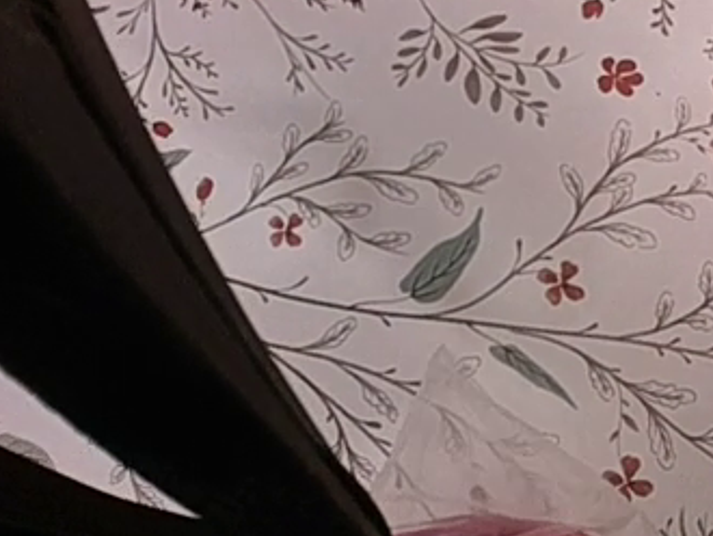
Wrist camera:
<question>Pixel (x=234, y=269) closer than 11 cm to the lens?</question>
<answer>no</answer>
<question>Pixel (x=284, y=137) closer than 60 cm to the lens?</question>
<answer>yes</answer>
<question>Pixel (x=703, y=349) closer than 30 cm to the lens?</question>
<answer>yes</answer>
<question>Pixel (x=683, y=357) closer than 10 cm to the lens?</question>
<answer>no</answer>
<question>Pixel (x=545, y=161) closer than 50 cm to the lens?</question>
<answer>yes</answer>
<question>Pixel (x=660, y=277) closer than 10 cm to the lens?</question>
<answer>no</answer>
